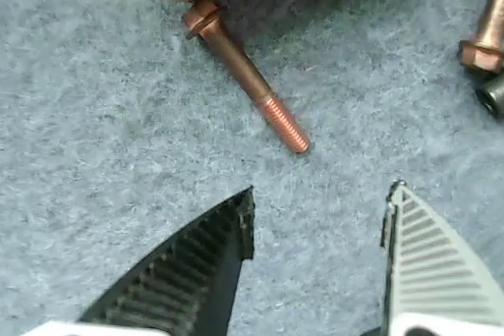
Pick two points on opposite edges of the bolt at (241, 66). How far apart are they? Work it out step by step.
Real size ~ 7.5 cm
Opposite edges: (192, 5), (308, 149)
Size in pixels = sqrt((308 - 192)**2 + (149 - 5)**2) = 185 px
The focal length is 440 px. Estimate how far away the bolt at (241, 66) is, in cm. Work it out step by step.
Depth = focal length * real size / size in pixels = 440 * 7.5 / 185 = 17.8 cm
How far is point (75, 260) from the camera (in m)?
0.214
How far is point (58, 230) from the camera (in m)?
0.210
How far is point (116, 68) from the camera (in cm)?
19.2
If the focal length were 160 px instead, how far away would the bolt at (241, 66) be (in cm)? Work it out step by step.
Depth = focal length * real size / size in pixels = 160 * 7.5 / 185 = 6.5 cm
